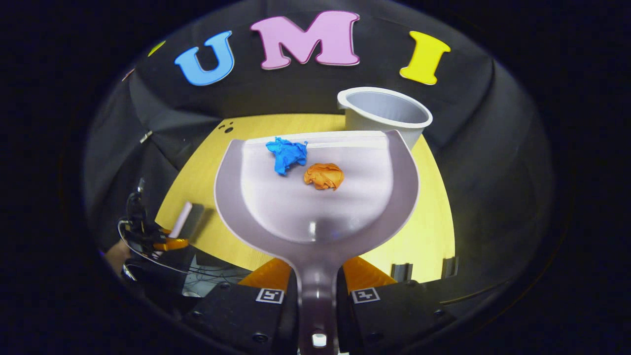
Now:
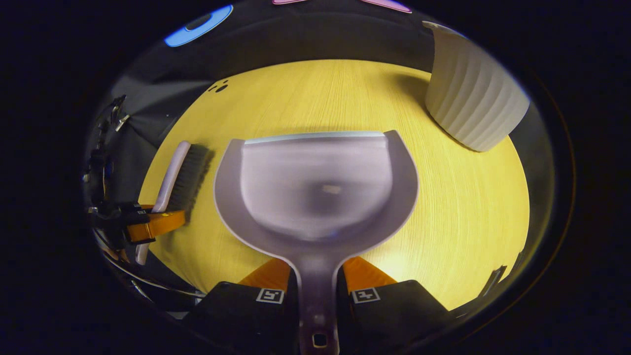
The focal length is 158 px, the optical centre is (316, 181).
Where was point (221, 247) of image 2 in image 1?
hidden
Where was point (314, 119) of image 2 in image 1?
hidden
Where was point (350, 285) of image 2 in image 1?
on the gripper
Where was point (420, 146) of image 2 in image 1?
hidden
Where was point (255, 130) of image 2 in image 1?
hidden
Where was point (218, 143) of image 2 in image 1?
hidden
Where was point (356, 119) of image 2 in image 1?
hidden
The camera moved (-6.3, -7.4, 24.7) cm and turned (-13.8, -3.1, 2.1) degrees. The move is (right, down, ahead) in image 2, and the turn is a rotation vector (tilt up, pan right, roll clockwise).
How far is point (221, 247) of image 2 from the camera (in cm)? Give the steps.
Match in image 1: hidden, so can't triangulate
Estimated depth: about 17.1 cm
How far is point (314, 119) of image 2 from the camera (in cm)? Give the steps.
Match in image 1: hidden, so can't triangulate
Estimated depth: about 22.7 cm
